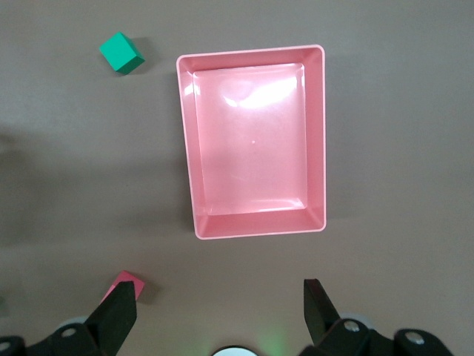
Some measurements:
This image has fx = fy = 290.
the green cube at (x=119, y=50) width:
0.055 m
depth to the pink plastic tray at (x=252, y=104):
0.573 m
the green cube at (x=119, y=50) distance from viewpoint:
0.504 m
